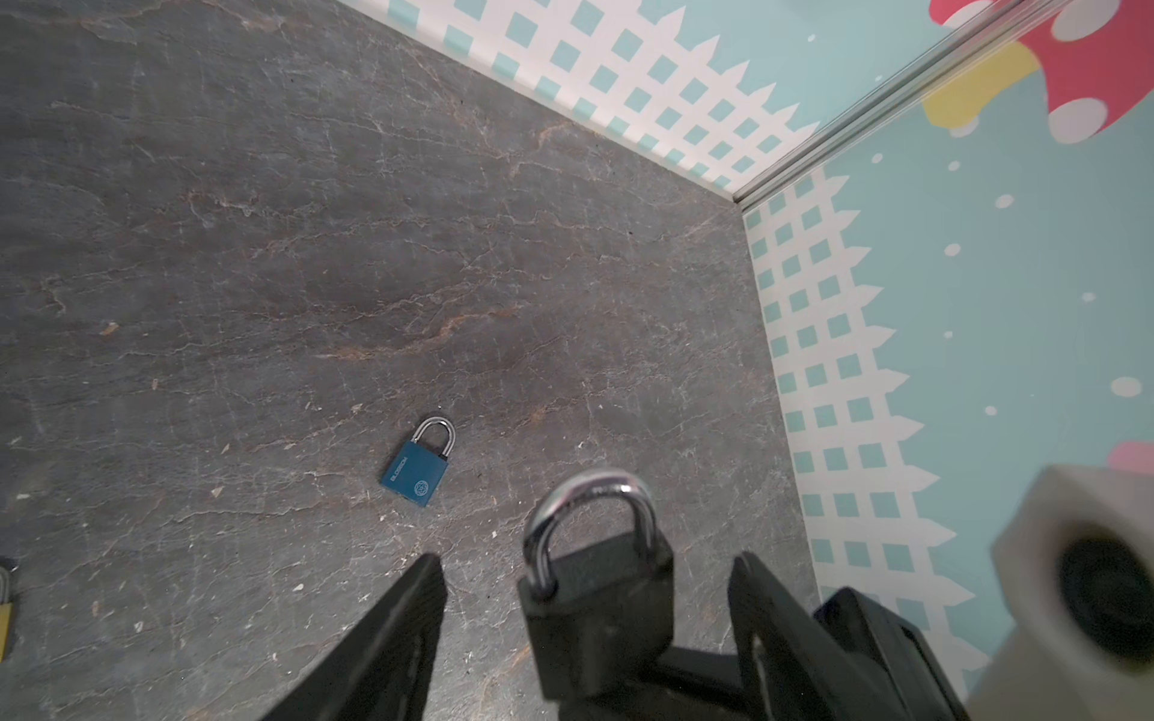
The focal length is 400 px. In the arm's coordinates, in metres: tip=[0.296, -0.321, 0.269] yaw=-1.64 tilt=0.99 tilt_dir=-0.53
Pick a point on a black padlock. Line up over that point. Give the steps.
Black padlock: at (600, 599)
Going straight down, the gripper lands at: (581, 581)
Gap right in the picture ≈ -0.008 m (measured parallel to the ground, though from here the point appears right of the landing spot)
Gap up in the picture ≈ -0.001 m
Picture right, in the arm's axes = (cos(yaw), sin(yaw)) = (cos(-1.64), sin(-1.64)) = (-0.069, -0.998)
Picture up, in the arm's axes = (-sin(yaw), cos(yaw)) = (0.998, -0.069)
Move = gap right * picture right + gap up * picture up = -0.008 * (-0.069, -0.998) + (-0.001) * (0.998, -0.069) = (0.000, 0.008) m
Goal = tip + move = (0.296, -0.321) + (0.000, 0.008) = (0.296, -0.313) m
Distance to move = sqrt(0.000^2 + 0.008^2) = 0.008 m
Lined up before moving (within 0.02 m)? 0.008 < 0.02, so yes
